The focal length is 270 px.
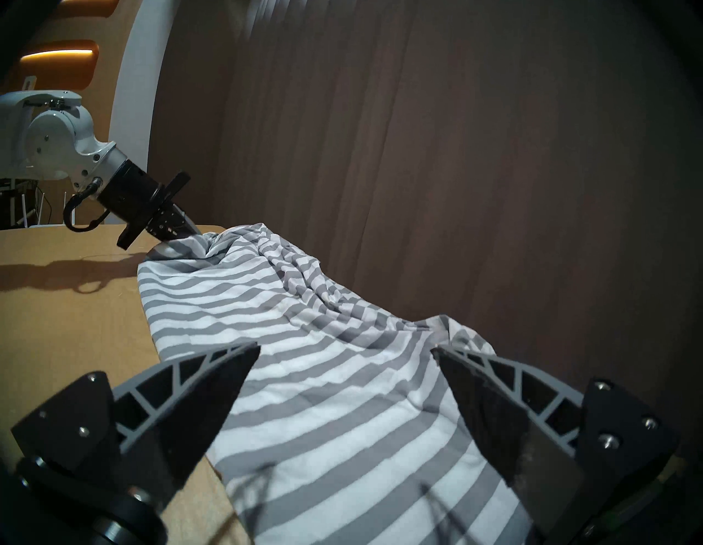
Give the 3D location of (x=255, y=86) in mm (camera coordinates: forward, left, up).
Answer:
(1687, 633, 1267)

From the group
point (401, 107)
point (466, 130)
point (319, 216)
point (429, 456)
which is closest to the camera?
point (429, 456)

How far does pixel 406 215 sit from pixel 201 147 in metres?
1.981

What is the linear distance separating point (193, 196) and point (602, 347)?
103.70 inches

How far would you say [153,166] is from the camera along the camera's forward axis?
1.885 meters

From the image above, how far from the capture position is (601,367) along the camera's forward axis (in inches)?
21.83

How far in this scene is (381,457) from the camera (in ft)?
0.522

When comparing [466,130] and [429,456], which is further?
[466,130]

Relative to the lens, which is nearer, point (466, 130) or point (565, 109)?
point (565, 109)

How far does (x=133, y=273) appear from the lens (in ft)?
1.117

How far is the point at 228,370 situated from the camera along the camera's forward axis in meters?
0.083

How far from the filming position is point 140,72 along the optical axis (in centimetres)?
111.4

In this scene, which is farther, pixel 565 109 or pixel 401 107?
pixel 401 107

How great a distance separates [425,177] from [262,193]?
1111mm

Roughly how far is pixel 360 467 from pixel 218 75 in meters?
2.721

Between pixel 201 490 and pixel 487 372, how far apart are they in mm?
149

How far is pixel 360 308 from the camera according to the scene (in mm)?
336

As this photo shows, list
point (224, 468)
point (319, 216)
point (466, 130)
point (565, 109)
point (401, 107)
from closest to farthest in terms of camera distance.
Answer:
point (224, 468), point (565, 109), point (466, 130), point (401, 107), point (319, 216)

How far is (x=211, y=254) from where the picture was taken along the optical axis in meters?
0.426

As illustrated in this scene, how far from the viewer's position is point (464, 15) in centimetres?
71.3

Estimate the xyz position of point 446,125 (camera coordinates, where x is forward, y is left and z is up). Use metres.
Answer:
(0.812, -0.319, 0.465)

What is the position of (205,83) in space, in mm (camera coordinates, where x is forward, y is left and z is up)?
(1912, 1155, 1519)

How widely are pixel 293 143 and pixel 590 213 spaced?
133.5cm
